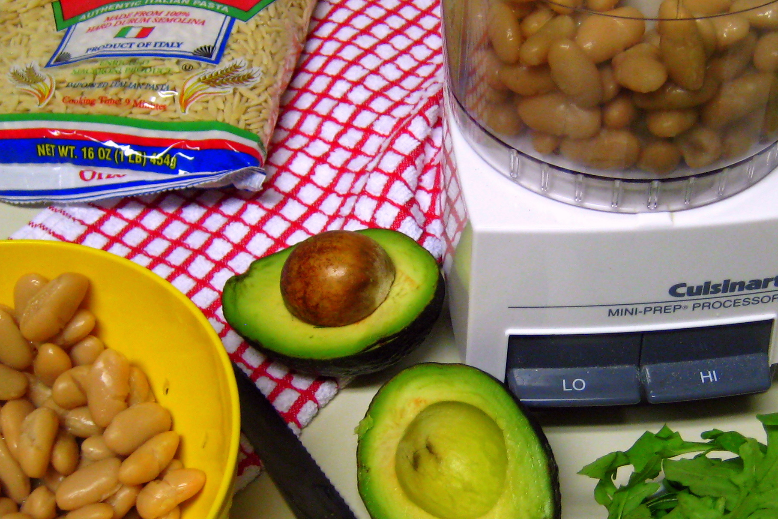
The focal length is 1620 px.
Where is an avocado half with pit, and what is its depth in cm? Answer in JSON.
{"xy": [352, 337], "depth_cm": 70.6}
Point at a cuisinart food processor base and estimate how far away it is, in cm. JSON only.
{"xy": [632, 285], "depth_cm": 68.0}
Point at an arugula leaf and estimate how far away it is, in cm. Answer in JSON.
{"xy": [764, 478], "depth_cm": 63.5}
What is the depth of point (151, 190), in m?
0.791
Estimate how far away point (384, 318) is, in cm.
71.0
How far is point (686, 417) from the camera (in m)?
0.732
